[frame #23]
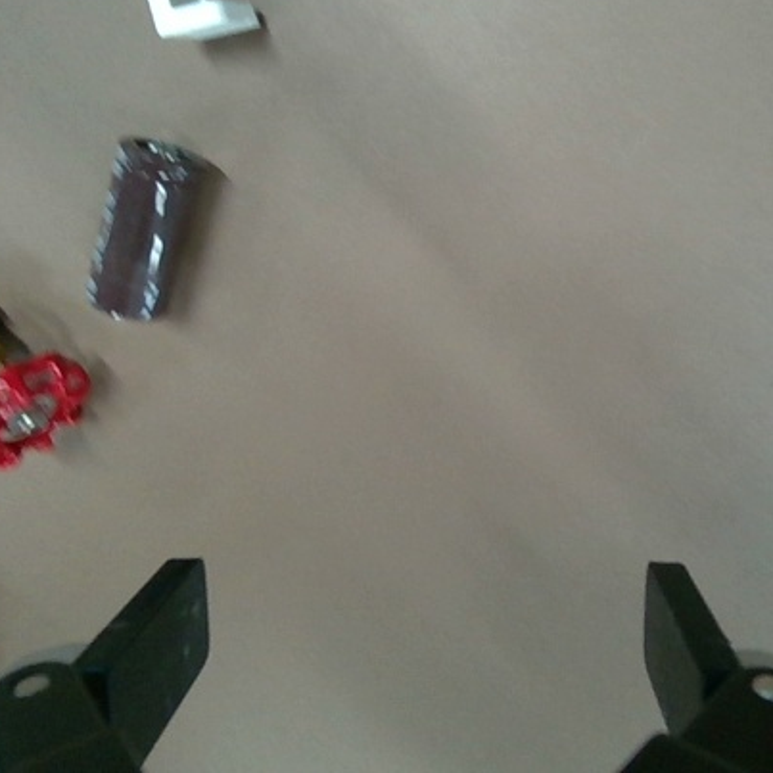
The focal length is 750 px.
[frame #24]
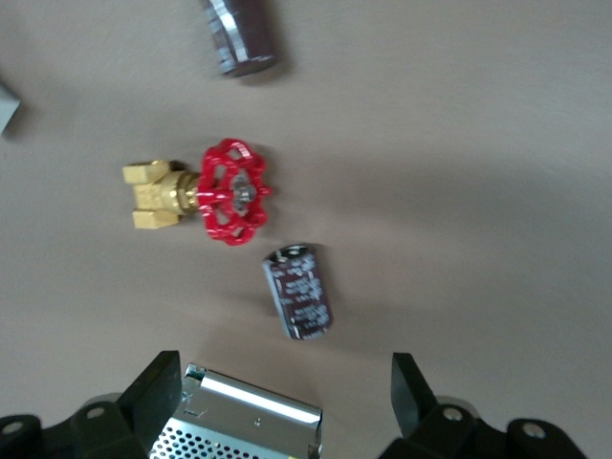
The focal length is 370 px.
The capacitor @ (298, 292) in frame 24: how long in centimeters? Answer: Approx. 5.3 cm
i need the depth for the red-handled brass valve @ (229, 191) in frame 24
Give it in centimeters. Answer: Approx. 16.5 cm
